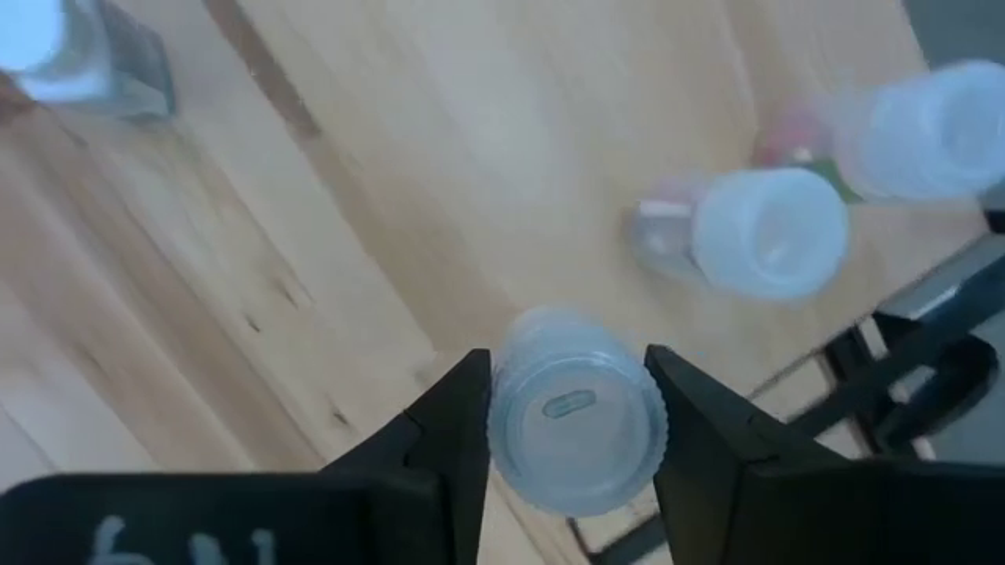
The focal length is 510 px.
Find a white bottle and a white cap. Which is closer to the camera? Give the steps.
White bottle: pixel (82, 55), depth ≈ 20.8 cm
White cap: pixel (770, 233), depth ≈ 11.7 cm
Depths: 11.7 < 20.8
Answer: white cap
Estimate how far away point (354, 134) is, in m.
0.16
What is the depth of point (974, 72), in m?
0.12
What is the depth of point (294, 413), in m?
0.31
